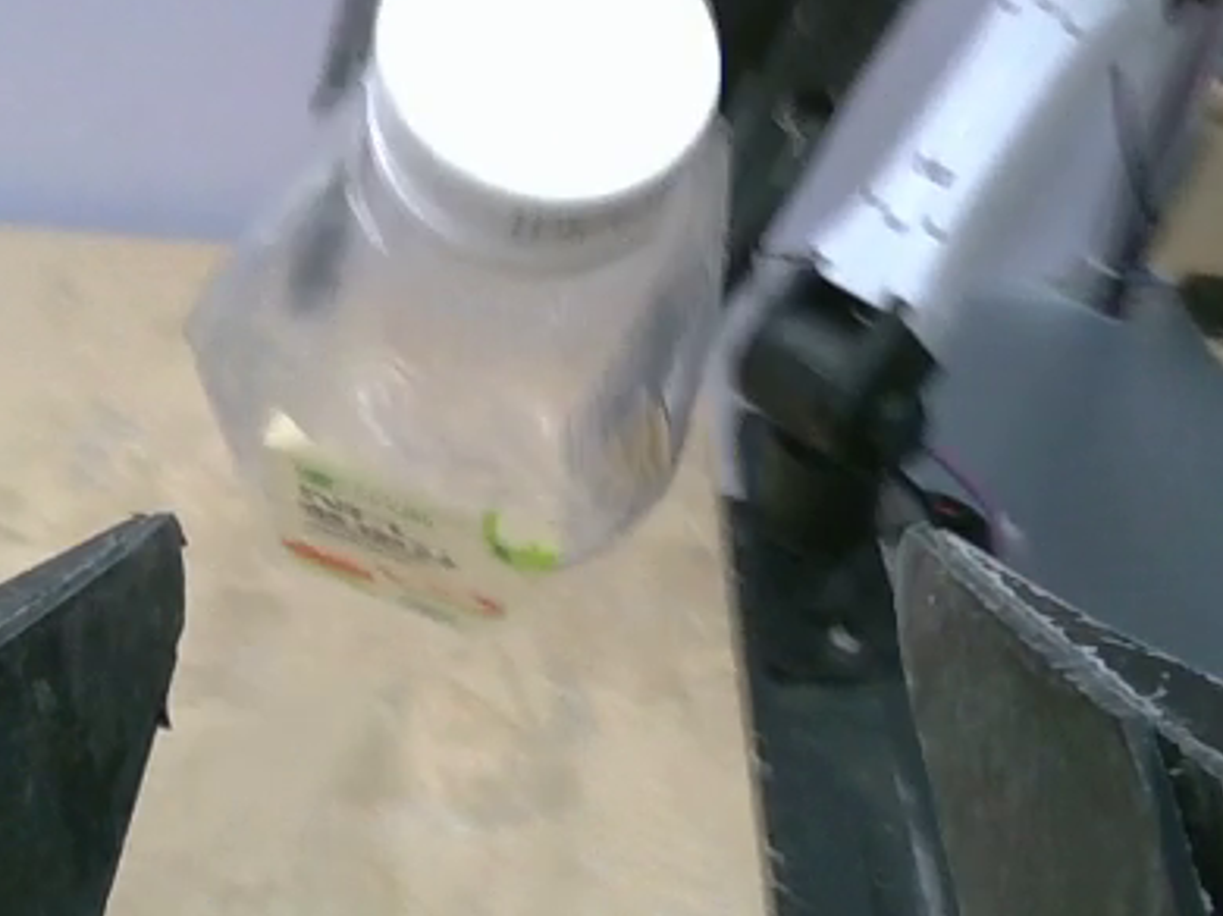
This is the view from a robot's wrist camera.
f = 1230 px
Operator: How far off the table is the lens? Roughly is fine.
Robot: It's 439 mm up.
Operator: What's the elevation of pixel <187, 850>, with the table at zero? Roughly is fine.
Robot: Its height is 0 mm.
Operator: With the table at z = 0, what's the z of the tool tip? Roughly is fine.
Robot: The tips are 333 mm up.
